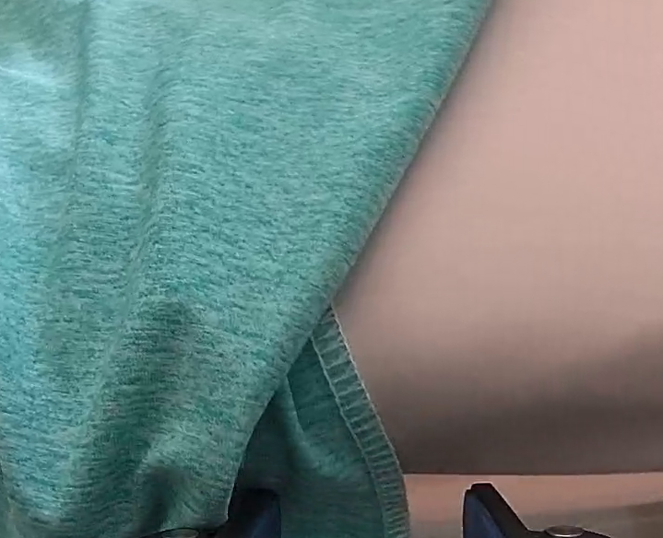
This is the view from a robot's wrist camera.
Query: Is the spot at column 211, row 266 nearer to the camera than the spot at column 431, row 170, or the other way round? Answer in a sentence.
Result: The spot at column 211, row 266 is the nearer one.
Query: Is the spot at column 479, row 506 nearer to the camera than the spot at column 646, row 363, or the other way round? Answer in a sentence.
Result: The spot at column 479, row 506 is the nearer one.
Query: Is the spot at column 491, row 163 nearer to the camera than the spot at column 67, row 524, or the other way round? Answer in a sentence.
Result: The spot at column 67, row 524 is the nearer one.
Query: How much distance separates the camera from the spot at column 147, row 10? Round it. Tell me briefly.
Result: Close to 9 inches.
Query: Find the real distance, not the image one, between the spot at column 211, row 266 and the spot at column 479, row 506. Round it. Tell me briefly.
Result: Best guess: 3 inches.
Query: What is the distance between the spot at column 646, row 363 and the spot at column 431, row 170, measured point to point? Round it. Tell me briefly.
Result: Close to 3 inches.
